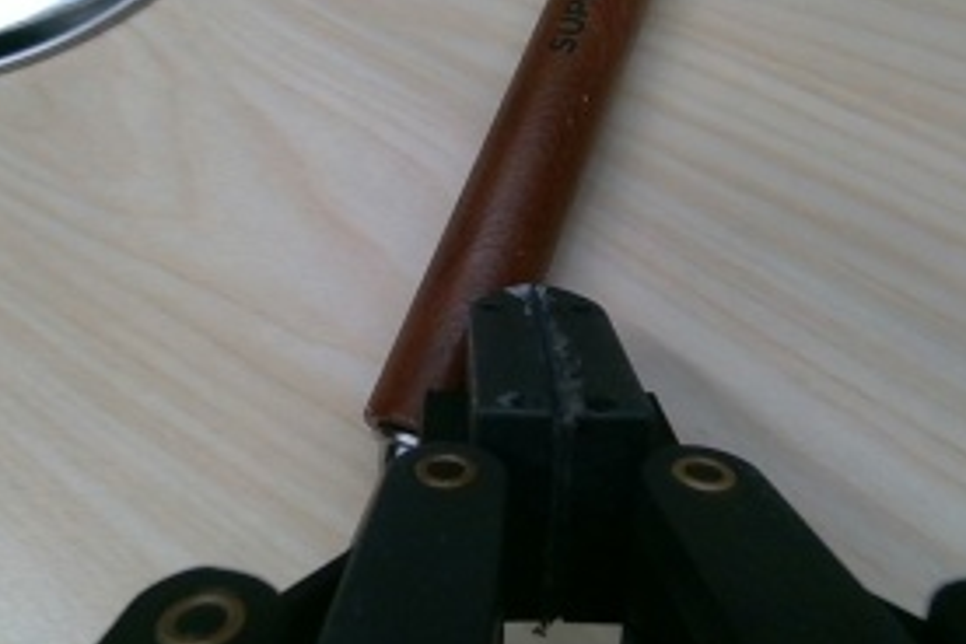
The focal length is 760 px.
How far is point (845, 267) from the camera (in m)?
0.13
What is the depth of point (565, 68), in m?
0.13
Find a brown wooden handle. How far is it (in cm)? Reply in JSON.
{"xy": [498, 243], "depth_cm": 10.2}
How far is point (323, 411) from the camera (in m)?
0.12
